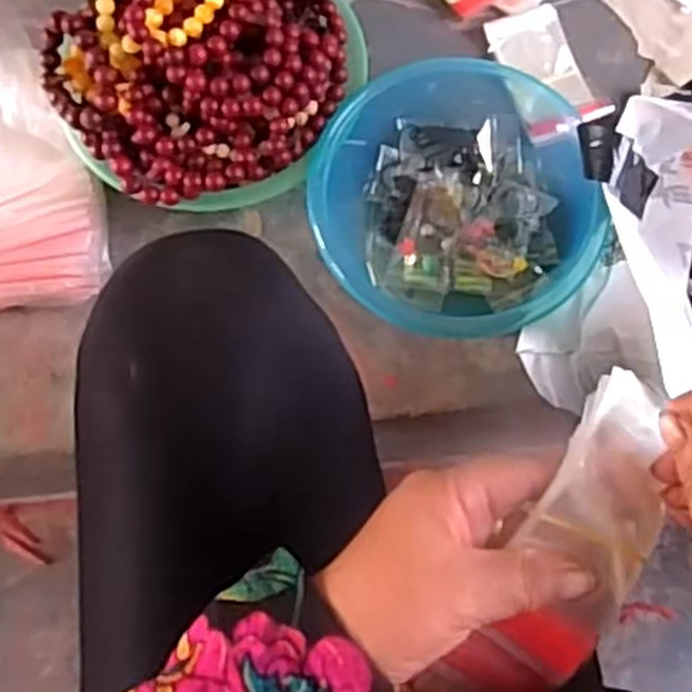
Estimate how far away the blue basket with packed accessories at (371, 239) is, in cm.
72.3
